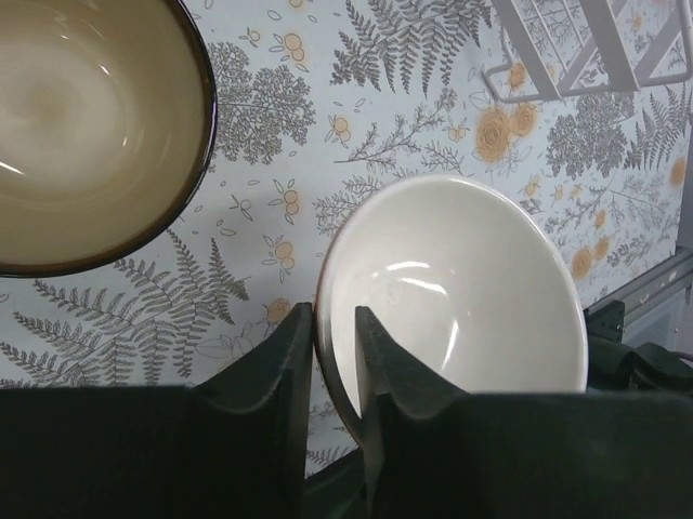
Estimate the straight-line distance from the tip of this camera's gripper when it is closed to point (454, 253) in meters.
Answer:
0.064

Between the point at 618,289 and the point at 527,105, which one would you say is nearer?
the point at 527,105

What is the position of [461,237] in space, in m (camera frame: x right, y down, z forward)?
(0.052, -0.011, 0.177)

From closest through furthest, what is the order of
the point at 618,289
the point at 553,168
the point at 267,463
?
the point at 267,463, the point at 553,168, the point at 618,289

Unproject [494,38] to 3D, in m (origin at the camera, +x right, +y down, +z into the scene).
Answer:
(0.127, -0.183, 0.341)

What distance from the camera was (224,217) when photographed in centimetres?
26.6

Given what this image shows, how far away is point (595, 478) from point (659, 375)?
1.599 feet

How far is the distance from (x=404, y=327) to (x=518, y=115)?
284 mm

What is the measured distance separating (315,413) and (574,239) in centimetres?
34.1

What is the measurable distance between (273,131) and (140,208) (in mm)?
133

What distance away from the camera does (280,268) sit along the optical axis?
0.964 ft

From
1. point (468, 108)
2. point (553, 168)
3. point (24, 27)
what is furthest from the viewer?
point (553, 168)

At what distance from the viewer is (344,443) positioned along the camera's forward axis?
14.31 inches

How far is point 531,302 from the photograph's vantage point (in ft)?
0.584

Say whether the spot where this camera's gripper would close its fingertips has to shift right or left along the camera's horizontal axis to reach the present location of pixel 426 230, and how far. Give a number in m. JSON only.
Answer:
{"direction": "right", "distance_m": 0.037}

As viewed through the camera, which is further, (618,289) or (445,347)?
(618,289)

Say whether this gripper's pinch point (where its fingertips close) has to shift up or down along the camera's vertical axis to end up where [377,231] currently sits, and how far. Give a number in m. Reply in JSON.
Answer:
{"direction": "up", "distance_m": 0.030}

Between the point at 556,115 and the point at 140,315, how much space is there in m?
0.399

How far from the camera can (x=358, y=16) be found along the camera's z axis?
10.96 inches

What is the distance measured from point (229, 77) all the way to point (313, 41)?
2.40 inches

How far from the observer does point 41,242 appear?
14.4cm

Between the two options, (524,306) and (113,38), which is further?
(524,306)

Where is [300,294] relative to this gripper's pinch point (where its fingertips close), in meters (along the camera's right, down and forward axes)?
(-0.026, 0.004, 0.157)

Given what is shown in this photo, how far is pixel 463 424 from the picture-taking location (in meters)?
0.032

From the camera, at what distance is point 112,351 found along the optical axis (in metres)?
0.251

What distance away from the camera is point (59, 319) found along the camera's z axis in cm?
23.3

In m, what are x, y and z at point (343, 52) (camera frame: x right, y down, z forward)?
(0.004, -0.140, 0.279)
